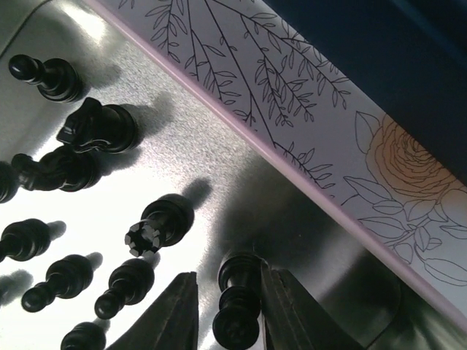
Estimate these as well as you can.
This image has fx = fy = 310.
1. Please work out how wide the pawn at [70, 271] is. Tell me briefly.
From the image, the width of the pawn at [70, 271] is estimated at 1.3 centimeters.
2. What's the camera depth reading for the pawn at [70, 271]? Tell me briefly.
Along the camera's viewing axis, the pawn at [70, 271] is 11.9 centimeters out.
